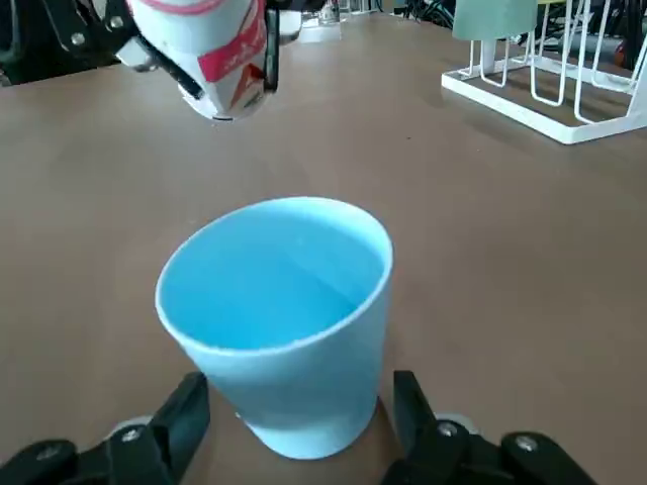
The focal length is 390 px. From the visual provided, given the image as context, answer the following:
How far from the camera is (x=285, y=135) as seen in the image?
0.445m

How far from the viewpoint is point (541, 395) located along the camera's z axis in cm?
16.3

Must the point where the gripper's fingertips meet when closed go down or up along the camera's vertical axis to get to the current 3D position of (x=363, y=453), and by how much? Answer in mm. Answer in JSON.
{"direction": "down", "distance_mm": 28}

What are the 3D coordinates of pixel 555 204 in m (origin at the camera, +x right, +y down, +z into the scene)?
(0.159, -0.027, 0.268)

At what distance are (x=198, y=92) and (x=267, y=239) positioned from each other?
0.100 m

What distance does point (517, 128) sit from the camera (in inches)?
14.67

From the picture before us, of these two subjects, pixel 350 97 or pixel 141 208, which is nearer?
pixel 141 208

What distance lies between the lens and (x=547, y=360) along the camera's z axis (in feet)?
0.573

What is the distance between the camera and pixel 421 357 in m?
0.186

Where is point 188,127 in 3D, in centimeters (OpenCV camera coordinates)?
(-18.3, -15.7, 52.4)

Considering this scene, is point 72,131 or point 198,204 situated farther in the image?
point 72,131

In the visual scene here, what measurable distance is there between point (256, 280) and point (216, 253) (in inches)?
0.86

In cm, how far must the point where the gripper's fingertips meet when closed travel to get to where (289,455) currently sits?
3.0

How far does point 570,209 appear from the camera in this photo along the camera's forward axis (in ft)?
0.853

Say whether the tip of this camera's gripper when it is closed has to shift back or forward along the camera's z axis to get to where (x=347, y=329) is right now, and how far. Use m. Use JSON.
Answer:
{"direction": "back", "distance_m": 0.044}

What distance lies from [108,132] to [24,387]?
1.485ft

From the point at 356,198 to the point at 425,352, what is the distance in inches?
6.10

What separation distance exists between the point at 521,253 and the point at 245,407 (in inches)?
7.26

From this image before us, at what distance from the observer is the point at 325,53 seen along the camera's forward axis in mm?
776

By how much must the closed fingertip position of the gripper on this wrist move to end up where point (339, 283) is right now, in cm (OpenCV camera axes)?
(1.5, -3.8, 1.0)

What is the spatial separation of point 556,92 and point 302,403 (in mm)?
427

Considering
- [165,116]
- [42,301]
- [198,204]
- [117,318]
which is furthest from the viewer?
[165,116]

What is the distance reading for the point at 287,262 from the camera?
165mm

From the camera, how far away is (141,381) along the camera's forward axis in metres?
0.198

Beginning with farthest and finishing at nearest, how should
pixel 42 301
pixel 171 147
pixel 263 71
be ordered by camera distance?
1. pixel 171 147
2. pixel 42 301
3. pixel 263 71

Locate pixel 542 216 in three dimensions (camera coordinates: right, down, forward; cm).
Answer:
(14.4, -1.8, 25.9)

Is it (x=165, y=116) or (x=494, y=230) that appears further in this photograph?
(x=165, y=116)
